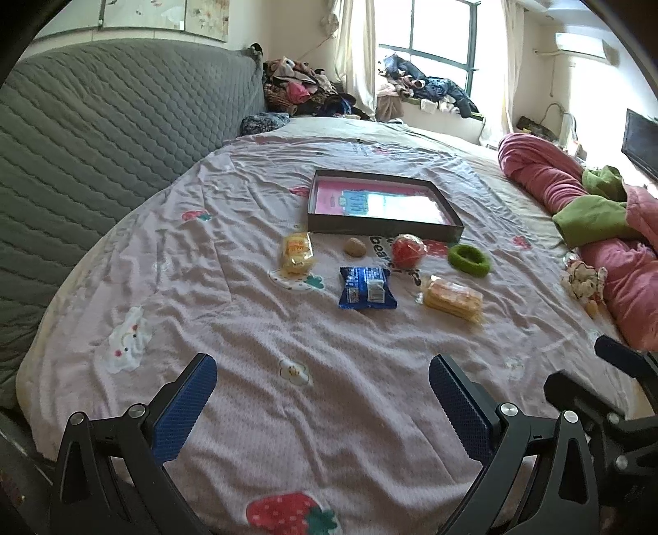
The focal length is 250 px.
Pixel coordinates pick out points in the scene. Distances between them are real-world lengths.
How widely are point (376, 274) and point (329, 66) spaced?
2.718 metres

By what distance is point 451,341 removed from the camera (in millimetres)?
266

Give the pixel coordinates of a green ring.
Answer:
(470, 259)

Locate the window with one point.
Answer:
(443, 31)

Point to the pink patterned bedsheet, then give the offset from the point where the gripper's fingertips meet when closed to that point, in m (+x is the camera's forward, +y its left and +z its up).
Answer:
(288, 337), offset (0.147, 0.041, -0.027)

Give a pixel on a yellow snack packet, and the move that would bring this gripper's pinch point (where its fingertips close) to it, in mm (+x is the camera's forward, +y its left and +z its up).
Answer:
(297, 253), offset (230, 39, 75)

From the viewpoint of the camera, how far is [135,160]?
1.656ft

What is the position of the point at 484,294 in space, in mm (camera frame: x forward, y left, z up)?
(334, -243, -18)

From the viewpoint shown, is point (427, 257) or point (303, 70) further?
point (303, 70)

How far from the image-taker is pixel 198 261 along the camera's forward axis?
1.222 feet

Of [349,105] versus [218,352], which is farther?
[349,105]

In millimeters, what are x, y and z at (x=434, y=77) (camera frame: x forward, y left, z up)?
(2193, -1370, 2575)

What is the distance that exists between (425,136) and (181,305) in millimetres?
1571

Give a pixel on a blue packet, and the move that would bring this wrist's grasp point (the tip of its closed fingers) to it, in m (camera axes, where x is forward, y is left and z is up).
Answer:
(367, 288), offset (0.185, -0.053, 0.027)

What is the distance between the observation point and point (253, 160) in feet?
2.375

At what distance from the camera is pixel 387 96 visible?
2.170 meters

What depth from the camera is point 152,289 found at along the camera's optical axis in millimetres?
316

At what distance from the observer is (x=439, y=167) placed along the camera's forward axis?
761 mm

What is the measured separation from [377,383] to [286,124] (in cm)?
158.4

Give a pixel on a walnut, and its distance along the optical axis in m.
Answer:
(356, 247), 0.404 m

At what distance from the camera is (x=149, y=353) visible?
24.5 centimetres

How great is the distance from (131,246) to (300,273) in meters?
0.326

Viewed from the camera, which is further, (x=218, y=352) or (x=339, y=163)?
(x=339, y=163)
